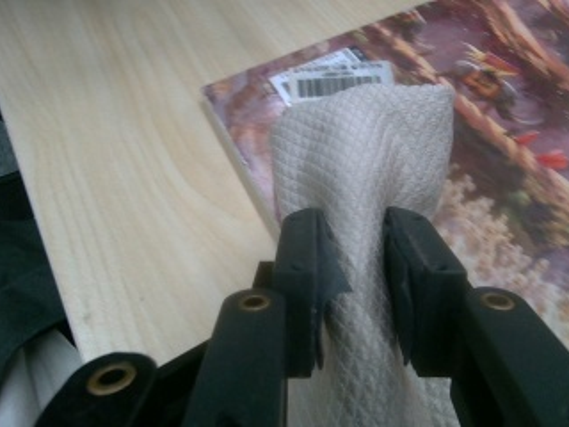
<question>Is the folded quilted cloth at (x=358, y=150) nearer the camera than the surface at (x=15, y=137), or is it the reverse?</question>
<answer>That would be the folded quilted cloth at (x=358, y=150).</answer>
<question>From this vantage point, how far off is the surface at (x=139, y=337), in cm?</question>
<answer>11.5 cm or so.</answer>
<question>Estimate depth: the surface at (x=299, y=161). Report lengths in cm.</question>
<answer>Somewhere near 9.5 cm.</answer>
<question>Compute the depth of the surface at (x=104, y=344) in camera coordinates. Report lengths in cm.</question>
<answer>Looks like 11.5 cm.</answer>
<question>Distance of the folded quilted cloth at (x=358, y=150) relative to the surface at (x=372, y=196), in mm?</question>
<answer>roughly 11 mm</answer>
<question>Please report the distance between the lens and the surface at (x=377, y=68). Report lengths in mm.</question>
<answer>Close to 149 mm.</answer>
